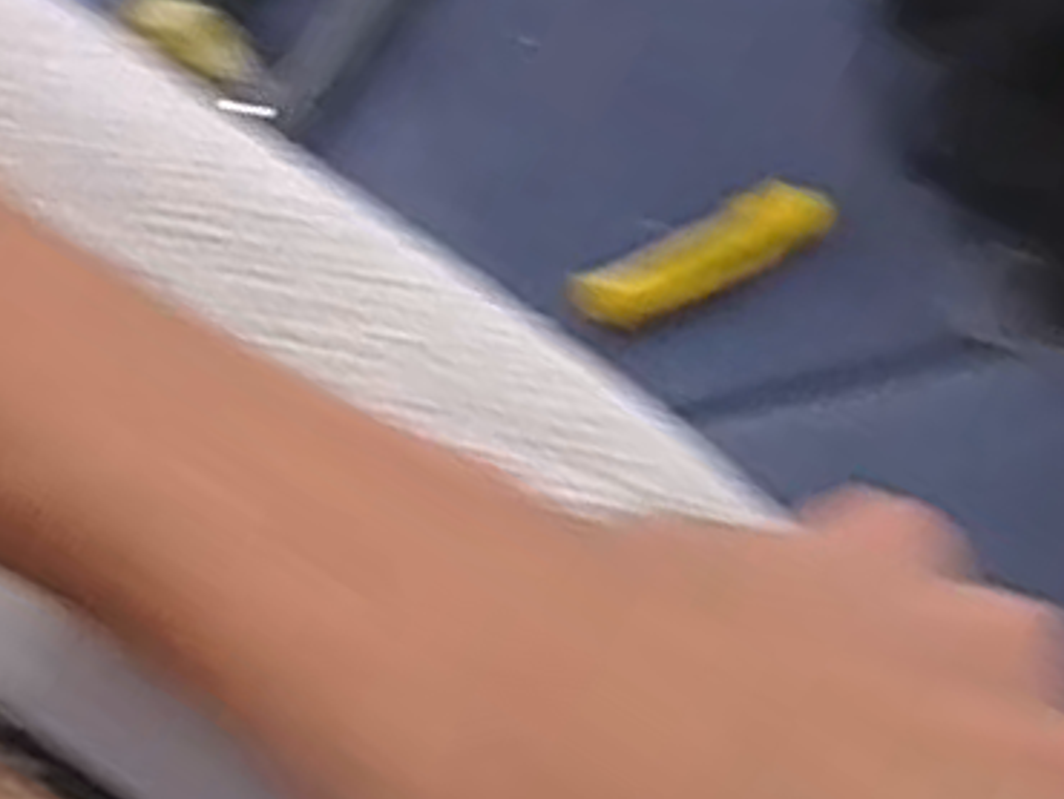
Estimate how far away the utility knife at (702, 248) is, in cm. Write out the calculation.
Edges: (584, 320), (827, 196)
Real span parallel to the image plane ≈ 12.5 cm
Span in the image = sqrt((827 - 584)^2 + (320 - 196)^2) = 273 px
Focal length ≈ 1720 px
Depth = focal length * real span / span in the image = 1720 * 12.5 / 273 = 78.8 cm
